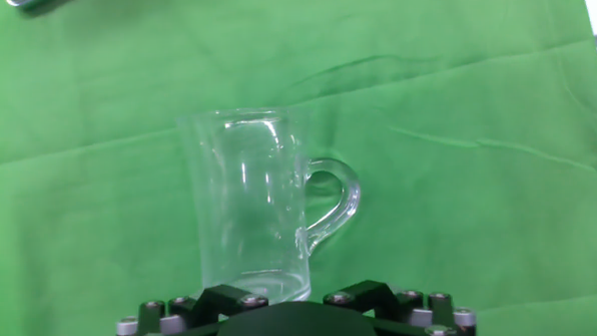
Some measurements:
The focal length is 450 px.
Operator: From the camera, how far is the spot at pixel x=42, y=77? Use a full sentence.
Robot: The z-distance from the camera to the spot at pixel x=42, y=77 is 0.360 metres.
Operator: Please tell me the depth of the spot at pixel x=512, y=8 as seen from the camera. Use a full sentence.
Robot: The depth of the spot at pixel x=512, y=8 is 0.330 metres.
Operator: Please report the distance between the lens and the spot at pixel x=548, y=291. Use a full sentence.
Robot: The depth at the spot at pixel x=548, y=291 is 0.326 metres.
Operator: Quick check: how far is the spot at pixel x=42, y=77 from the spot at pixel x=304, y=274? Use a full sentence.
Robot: As the crow flies, the spot at pixel x=42, y=77 to the spot at pixel x=304, y=274 is 0.256 metres.
